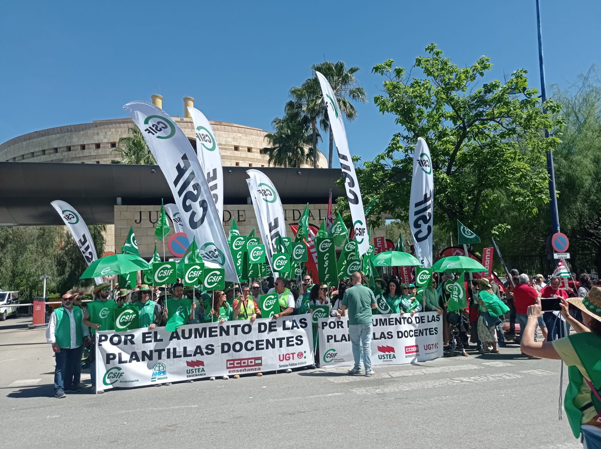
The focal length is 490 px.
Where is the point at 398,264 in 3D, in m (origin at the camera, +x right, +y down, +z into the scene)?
(2.01, 0.82, 9.96)

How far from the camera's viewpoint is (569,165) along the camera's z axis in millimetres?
21359

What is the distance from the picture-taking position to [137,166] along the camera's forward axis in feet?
82.5

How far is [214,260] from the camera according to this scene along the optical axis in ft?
29.7

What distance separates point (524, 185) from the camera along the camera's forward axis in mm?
15789

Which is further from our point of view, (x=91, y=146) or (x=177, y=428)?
(x=91, y=146)

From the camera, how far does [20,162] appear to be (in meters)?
23.1

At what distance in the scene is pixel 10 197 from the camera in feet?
80.8

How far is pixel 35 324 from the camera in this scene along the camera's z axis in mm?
22219

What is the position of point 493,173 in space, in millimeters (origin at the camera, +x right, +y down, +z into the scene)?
(5967, -1578, 15062)

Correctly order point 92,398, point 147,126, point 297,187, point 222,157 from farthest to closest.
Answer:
point 222,157 → point 297,187 → point 147,126 → point 92,398

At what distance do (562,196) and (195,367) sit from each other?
19.2m

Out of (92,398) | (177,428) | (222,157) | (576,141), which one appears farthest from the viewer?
(222,157)

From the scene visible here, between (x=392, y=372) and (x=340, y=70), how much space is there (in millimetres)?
28212

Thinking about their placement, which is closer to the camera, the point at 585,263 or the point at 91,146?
the point at 585,263

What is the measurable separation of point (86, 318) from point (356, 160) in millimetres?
12976

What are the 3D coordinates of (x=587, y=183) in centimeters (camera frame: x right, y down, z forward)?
(1234, -177, 2088)

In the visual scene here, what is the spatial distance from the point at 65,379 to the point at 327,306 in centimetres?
482

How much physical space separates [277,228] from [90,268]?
228 inches

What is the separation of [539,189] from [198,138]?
11.1 metres

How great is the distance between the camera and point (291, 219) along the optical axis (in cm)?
2983

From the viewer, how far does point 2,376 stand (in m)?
9.81

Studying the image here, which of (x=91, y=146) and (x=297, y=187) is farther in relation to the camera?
(x=91, y=146)
